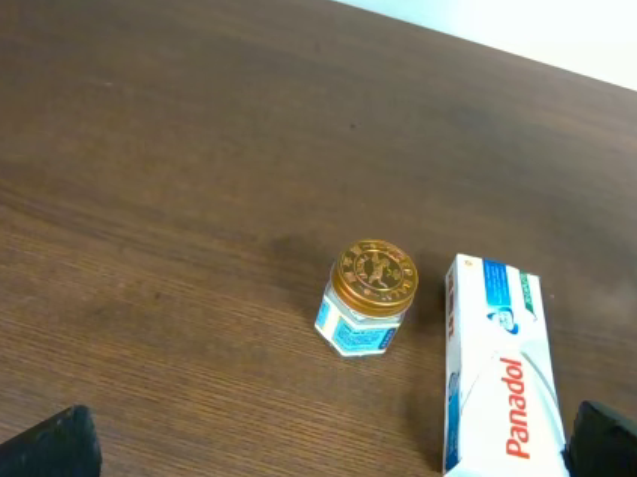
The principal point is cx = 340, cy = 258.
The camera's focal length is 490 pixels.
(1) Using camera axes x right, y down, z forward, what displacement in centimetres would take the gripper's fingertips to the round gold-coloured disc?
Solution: (1.8, -2.7, 13.0)
